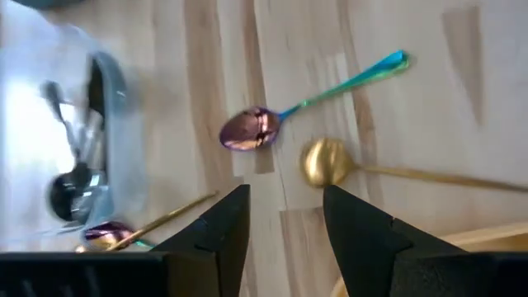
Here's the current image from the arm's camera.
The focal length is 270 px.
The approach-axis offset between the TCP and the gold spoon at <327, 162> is 14.4 centimeters.
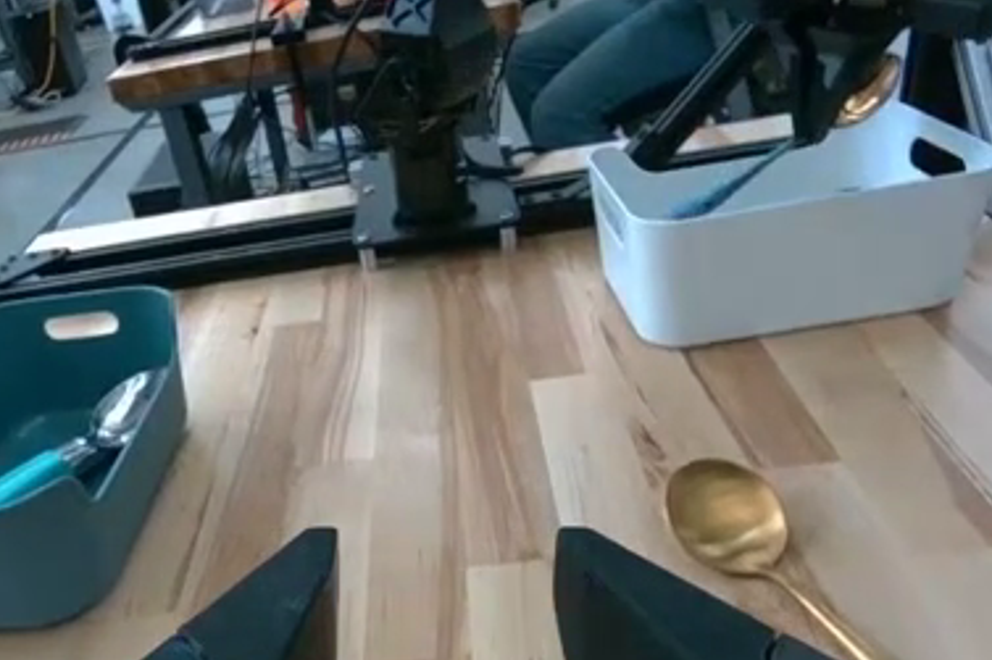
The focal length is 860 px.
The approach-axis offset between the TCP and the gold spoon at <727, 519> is 22.8 centimeters.
